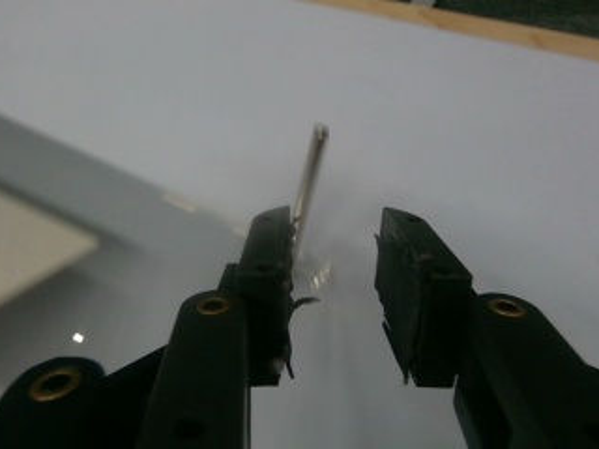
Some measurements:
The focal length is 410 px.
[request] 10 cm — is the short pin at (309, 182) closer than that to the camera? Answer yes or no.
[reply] no
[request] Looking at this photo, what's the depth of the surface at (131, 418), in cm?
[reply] I'd say 6.3 cm.
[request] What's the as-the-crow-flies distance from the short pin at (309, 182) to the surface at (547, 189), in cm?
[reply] I'd say 11.7 cm.
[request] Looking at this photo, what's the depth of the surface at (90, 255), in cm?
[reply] Its depth is about 20.6 cm.
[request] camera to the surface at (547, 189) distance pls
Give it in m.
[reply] About 0.199 m from the camera.
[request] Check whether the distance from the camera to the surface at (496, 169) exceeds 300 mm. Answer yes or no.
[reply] no
